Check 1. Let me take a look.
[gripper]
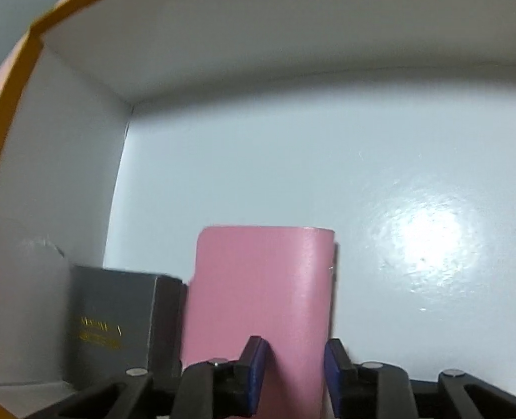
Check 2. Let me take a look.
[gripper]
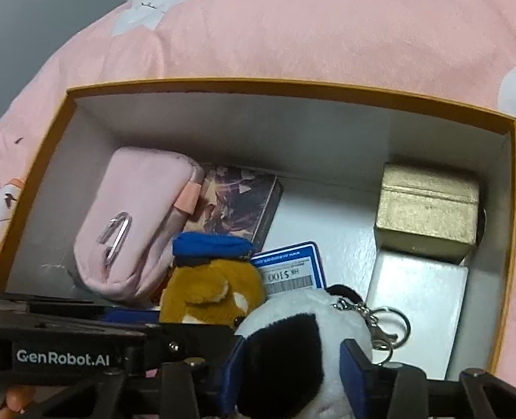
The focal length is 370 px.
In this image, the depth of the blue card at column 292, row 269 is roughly 0.245 metres.
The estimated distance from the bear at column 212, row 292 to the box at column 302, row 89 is 0.115 metres.
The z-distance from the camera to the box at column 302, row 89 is 0.179 metres.
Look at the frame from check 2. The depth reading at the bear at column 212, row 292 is 0.198 metres.
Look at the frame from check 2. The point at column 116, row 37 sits 0.411 metres from the camera.
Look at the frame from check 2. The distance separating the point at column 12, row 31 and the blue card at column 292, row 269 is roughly 1.241 metres.
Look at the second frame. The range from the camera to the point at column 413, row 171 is 0.197 metres.
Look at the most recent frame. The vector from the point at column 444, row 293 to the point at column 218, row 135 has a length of 0.172 metres.
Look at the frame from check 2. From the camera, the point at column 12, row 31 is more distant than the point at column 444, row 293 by 0.729 metres.
